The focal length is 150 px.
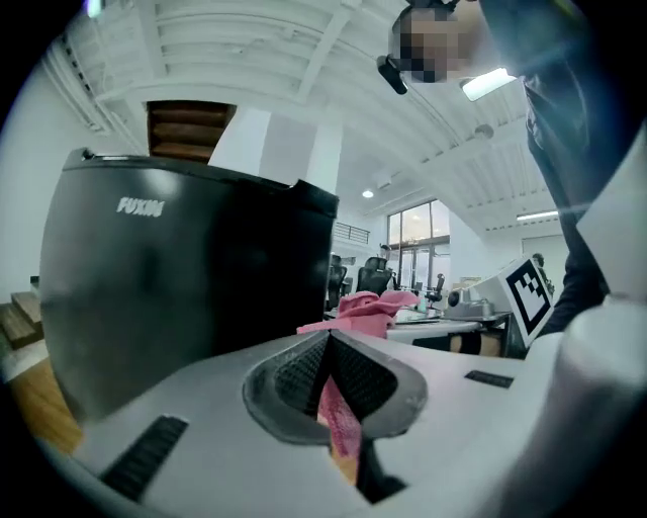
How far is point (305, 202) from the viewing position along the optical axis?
0.173 m

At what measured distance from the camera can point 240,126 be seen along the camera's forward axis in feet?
3.679

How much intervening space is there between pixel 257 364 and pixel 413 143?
2.501m

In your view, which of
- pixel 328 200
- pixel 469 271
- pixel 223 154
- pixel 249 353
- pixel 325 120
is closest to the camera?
pixel 249 353

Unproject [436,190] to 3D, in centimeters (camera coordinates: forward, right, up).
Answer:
(214.3, 182.5, 106.5)

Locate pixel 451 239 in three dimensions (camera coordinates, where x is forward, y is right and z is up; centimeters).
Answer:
(437.9, 423.3, 50.5)

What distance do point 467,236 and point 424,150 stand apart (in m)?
3.933

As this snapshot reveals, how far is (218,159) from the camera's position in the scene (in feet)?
3.401

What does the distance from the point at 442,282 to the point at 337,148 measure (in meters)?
4.640

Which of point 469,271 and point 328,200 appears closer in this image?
point 328,200

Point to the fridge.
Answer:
(172, 283)

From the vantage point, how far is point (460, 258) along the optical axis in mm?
4044

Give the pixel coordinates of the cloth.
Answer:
(340, 419)

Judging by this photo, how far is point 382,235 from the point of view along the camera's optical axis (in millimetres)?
7865

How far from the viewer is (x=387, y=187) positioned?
5796 millimetres

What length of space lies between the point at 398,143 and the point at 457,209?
2.003 m

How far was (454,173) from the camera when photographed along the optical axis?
6.177ft

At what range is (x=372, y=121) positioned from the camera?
1.461 m

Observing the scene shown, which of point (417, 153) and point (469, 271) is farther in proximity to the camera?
point (469, 271)
